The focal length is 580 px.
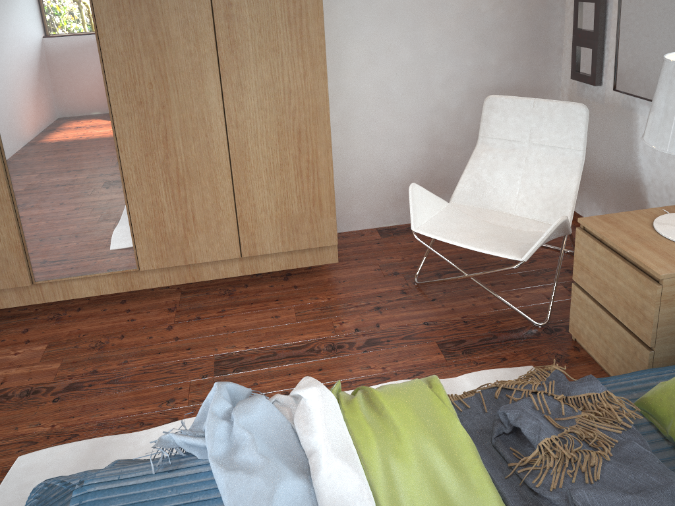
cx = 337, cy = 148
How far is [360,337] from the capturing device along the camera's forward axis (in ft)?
7.65

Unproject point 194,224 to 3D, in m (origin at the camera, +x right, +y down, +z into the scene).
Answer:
(-0.62, 0.33, 2.49)

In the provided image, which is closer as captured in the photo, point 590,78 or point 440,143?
point 590,78

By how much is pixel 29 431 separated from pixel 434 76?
238cm

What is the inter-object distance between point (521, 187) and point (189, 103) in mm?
1564

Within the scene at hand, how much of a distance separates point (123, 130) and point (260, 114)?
553 millimetres

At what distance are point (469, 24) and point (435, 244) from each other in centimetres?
119

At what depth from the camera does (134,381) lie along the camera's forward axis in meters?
2.15

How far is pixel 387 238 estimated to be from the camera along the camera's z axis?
317 centimetres

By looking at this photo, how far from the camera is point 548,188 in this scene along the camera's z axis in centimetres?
262

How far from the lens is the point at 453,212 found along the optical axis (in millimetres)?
2729

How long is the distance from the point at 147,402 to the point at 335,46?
6.02 ft

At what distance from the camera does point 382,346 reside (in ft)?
7.44

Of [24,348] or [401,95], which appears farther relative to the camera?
[401,95]

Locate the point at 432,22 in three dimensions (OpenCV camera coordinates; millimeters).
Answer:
(499, -664, 3031)

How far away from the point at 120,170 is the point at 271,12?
897mm

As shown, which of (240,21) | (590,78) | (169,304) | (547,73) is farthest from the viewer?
(547,73)

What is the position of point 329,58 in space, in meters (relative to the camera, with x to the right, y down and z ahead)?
(-0.04, -0.47, 2.99)

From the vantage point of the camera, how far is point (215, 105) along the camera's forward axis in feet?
7.73

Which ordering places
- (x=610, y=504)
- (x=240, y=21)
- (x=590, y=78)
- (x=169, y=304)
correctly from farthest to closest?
(x=590, y=78)
(x=169, y=304)
(x=240, y=21)
(x=610, y=504)

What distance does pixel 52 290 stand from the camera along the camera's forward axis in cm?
249

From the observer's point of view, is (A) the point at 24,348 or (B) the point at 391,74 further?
(B) the point at 391,74

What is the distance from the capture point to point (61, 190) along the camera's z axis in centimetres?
236
